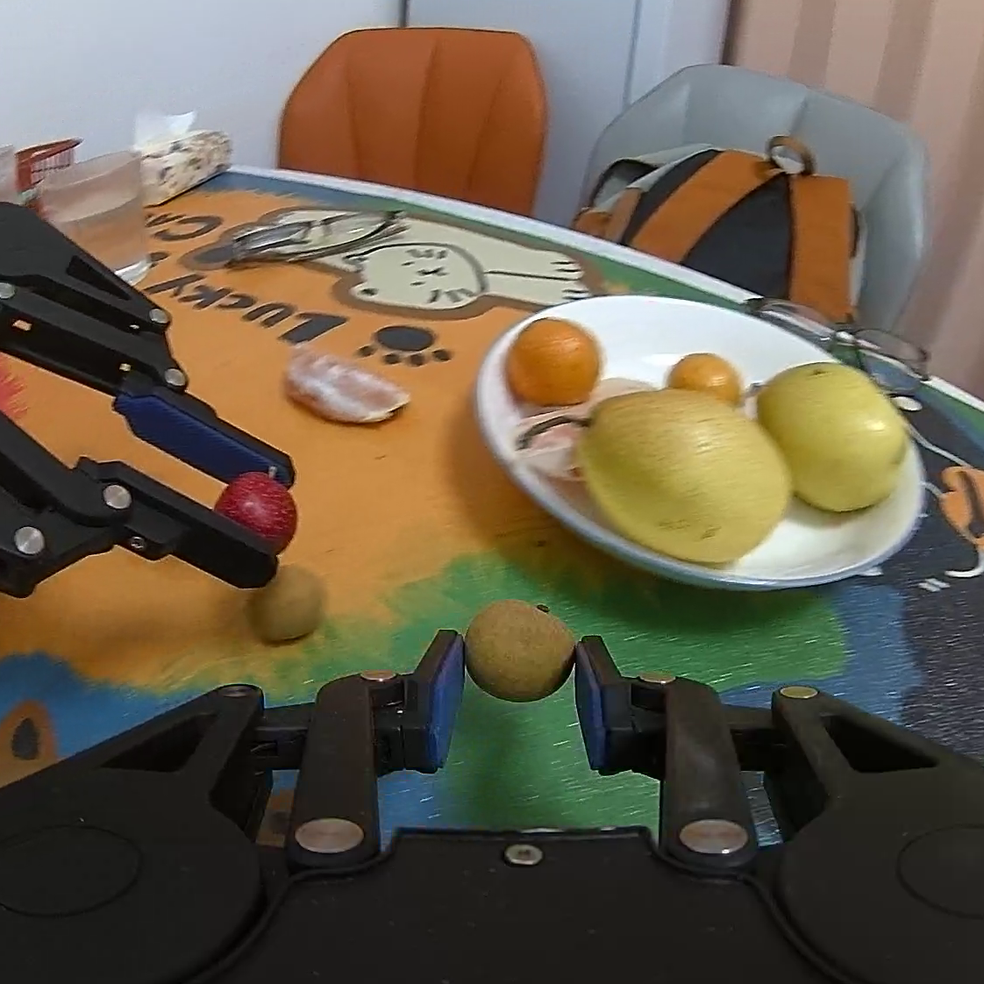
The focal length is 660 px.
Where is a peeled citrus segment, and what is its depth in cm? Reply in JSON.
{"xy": [331, 388], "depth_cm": 29.8}
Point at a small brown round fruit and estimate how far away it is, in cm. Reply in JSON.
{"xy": [516, 645], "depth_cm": 13.8}
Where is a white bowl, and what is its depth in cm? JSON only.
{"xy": [643, 332], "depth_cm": 34.1}
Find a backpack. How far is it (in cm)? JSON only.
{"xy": [765, 225], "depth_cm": 65.7}
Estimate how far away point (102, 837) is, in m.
0.05
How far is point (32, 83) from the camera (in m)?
0.54
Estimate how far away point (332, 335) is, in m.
0.37
